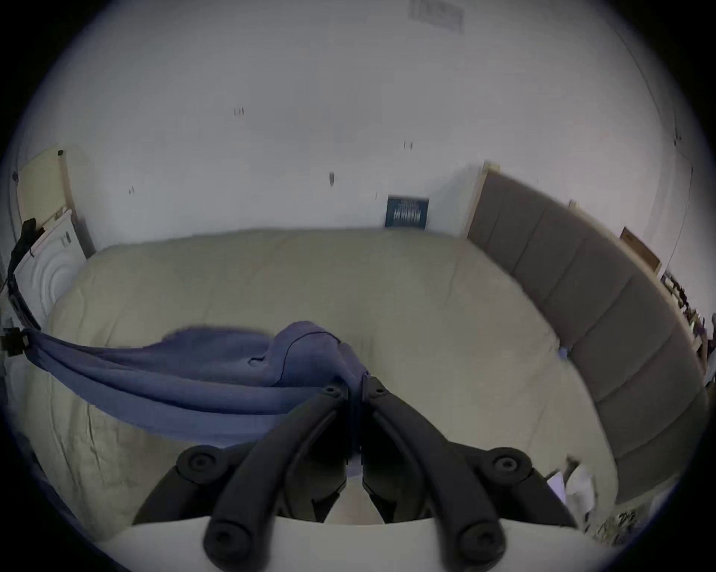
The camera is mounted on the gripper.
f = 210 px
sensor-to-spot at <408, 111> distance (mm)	571
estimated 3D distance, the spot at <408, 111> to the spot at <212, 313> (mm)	858
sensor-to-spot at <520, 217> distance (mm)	514
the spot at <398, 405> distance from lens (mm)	78
